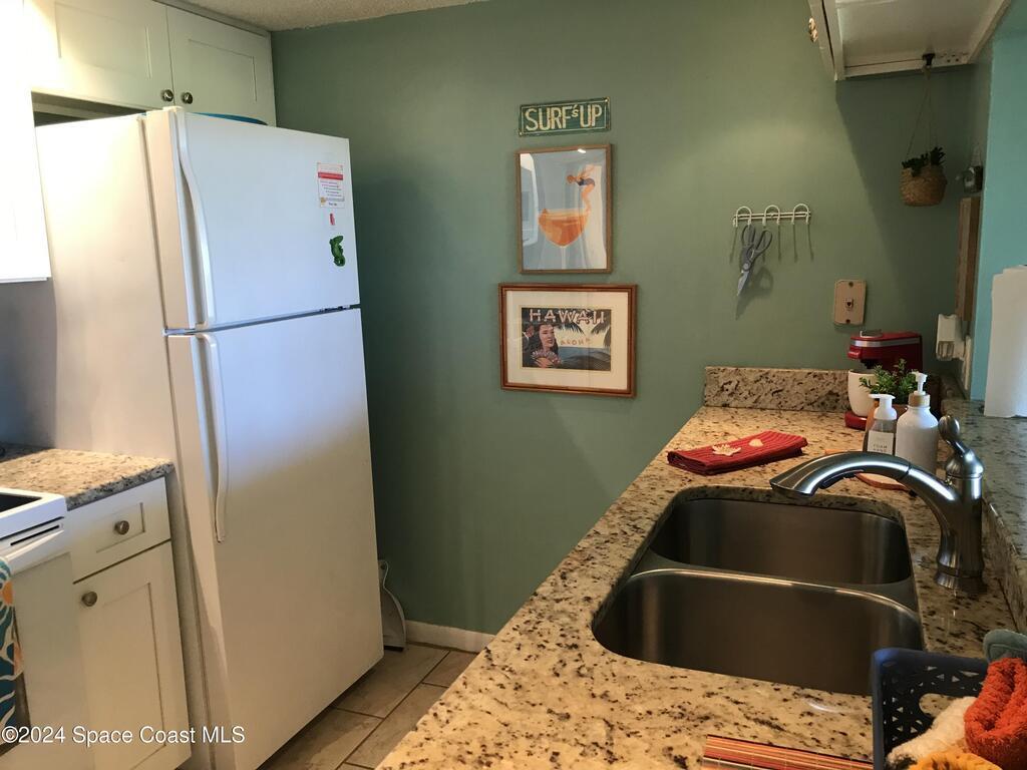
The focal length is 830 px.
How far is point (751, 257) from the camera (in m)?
2.226
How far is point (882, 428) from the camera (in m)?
1.646
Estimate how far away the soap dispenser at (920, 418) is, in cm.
160.9
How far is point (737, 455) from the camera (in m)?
1.810
